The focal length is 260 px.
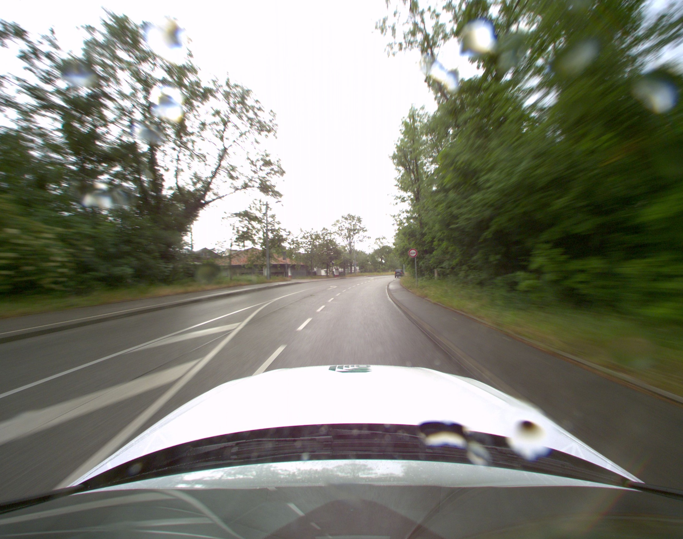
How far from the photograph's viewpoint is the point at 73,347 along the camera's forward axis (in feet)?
16.9

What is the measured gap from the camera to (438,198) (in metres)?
7.31

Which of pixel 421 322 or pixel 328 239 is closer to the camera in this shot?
pixel 421 322

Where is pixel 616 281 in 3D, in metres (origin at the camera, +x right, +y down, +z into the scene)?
(5.13, 0.26, 4.85)

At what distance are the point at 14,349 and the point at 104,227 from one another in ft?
25.8

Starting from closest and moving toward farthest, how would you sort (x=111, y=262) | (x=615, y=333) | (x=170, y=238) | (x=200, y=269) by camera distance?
(x=615, y=333) < (x=111, y=262) < (x=170, y=238) < (x=200, y=269)

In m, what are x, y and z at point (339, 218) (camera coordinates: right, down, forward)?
(-1.85, -12.87, 67.72)

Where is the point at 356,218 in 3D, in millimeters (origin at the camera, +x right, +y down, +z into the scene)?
(2871, -13226, 69037)

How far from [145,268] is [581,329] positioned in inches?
701

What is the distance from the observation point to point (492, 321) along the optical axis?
19.7ft

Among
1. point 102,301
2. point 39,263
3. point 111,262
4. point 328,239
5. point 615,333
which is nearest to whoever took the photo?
point 615,333

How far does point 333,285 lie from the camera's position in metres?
24.9

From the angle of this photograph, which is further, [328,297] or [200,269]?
[200,269]

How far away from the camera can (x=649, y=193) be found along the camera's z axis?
170 inches

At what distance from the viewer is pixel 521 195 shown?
22.0ft

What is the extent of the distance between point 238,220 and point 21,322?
775 inches

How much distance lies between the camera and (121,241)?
1303 cm

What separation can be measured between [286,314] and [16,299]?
29.4 feet

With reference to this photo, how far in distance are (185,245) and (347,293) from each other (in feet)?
36.1

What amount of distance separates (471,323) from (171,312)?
9666 mm

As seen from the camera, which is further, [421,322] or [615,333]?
[421,322]

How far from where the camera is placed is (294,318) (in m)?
7.96

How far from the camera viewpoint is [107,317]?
24.8ft
